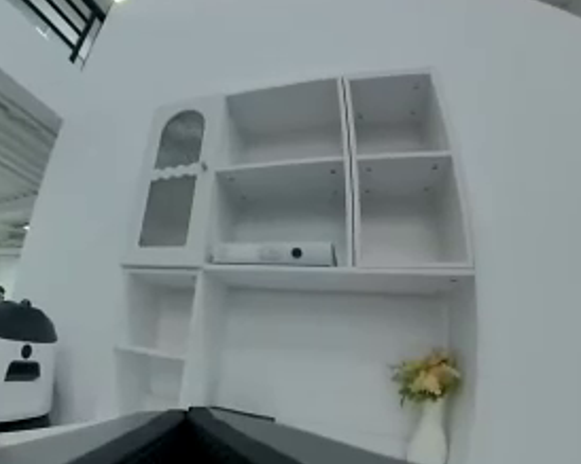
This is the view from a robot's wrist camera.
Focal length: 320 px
is the camera less than 200 centimetres away from the point at (399,318)
Format: JSON
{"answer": true}
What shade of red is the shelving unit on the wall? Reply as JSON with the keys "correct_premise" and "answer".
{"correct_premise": false, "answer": "The shelving unit is white, not red."}
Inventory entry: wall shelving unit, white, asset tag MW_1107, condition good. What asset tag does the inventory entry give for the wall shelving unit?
The asset tag is MW_1107.
Where along the depth axis is the cabinet door near (170,193), counting from the camera in cm? Format: JSON
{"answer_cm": 97.6}
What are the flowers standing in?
The flowers are in a white vase.
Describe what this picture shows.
A white wall unit with mostly empty shelves and a small arched-panel door stands against a pale wall, with a vase of flowers at the lower right and a black and white appliance at the left.
